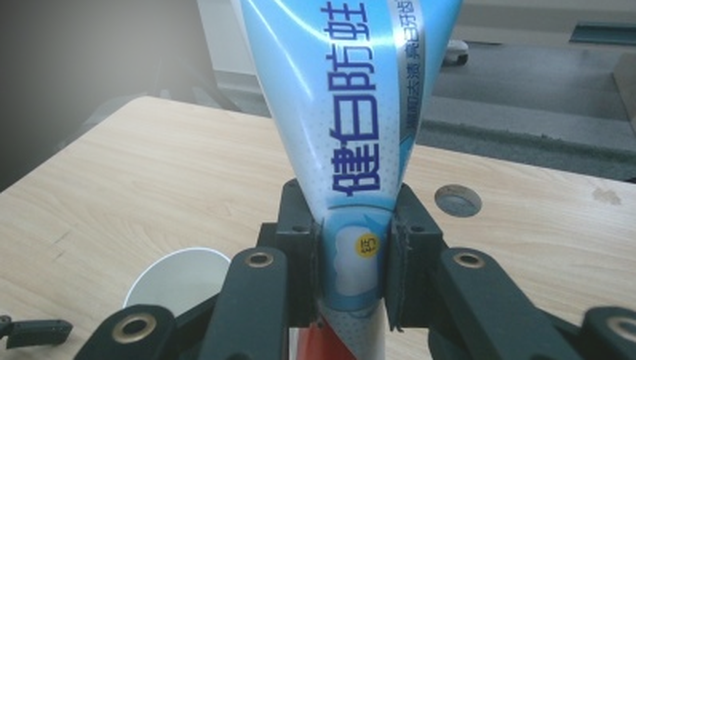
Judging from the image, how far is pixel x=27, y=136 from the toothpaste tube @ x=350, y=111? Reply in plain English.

The distance from pixel x=27, y=136 to the toothpaste tube @ x=350, y=111 is 159.4 centimeters.

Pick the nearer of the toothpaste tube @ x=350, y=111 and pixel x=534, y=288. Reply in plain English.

Depth-wise, of the toothpaste tube @ x=350, y=111 and pixel x=534, y=288, the nearer is the toothpaste tube @ x=350, y=111.

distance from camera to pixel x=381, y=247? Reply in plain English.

In camera coordinates, pixel x=381, y=247 has a depth of 8.4 centimeters.

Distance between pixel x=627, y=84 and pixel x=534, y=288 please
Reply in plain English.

Pixel x=534, y=288 lies at a distance from pixel x=627, y=84 of about 178.4 centimeters.

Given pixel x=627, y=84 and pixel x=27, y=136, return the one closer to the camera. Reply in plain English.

When pixel x=627, y=84 and pixel x=27, y=136 are compared by distance to the camera, the closer is pixel x=27, y=136.

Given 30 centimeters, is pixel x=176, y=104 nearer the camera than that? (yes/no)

no

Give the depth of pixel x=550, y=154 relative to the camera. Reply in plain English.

In camera coordinates, pixel x=550, y=154 has a depth of 133.7 centimeters.

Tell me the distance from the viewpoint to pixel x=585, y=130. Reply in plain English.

The camera sees pixel x=585, y=130 at a depth of 139.8 centimeters.

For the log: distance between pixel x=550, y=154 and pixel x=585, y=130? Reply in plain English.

The direct distance between pixel x=550, y=154 and pixel x=585, y=130 works out to 21.6 centimeters.

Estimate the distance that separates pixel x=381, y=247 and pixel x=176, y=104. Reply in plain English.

Pixel x=381, y=247 and pixel x=176, y=104 are 57.8 centimeters apart.

